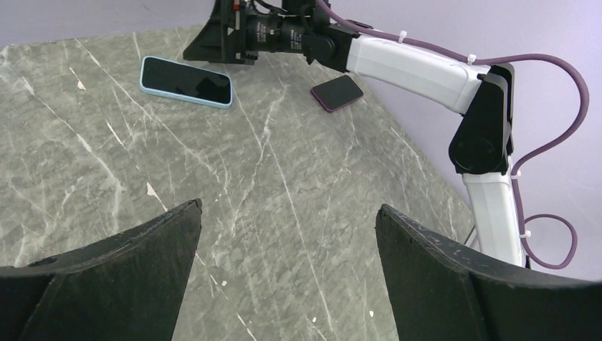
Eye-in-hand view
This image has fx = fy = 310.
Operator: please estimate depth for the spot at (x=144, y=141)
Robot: Approx. 458mm
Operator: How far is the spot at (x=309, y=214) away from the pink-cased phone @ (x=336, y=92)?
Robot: Approx. 331mm
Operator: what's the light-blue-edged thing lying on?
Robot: It's lying on the grey marbled surface.
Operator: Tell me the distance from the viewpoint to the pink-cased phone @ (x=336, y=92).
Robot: Approx. 727mm
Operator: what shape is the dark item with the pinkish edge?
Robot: It's a flat rectangle with rounded corners.
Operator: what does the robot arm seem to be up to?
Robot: Probably reaching for a phone-like object
